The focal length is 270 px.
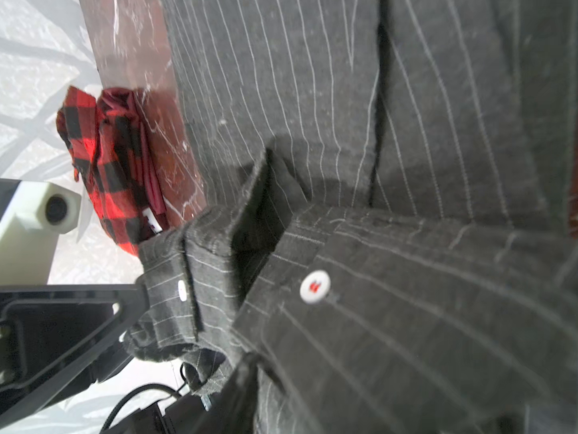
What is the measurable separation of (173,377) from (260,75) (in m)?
0.84

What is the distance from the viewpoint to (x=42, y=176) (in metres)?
0.59

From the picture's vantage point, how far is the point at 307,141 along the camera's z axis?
13.5 centimetres

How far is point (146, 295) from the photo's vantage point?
0.573ft

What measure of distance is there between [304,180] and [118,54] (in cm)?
41.8

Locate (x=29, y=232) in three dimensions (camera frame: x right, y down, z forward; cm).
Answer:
(-17.5, 1.0, 19.9)

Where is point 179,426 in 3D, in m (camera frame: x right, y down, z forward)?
(-0.165, 0.301, 0.437)

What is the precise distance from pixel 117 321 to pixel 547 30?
219 millimetres

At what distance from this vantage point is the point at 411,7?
0.08 meters

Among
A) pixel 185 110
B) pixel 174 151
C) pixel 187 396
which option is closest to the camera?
pixel 185 110

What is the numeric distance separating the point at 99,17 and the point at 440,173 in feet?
1.84

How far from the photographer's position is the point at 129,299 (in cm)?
16.9

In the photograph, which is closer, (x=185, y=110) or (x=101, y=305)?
(x=101, y=305)

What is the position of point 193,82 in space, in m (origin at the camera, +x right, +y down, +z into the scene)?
(-0.065, -0.087, 0.191)

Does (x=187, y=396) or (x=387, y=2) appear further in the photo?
(x=187, y=396)

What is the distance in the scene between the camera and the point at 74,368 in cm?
15.5

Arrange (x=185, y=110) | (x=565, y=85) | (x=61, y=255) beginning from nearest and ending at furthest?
(x=565, y=85)
(x=185, y=110)
(x=61, y=255)

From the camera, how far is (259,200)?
163mm

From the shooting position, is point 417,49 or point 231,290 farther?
point 231,290

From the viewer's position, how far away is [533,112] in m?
0.07

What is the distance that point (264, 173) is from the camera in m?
0.16

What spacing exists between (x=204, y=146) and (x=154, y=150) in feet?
0.69

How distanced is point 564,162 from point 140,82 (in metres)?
0.42
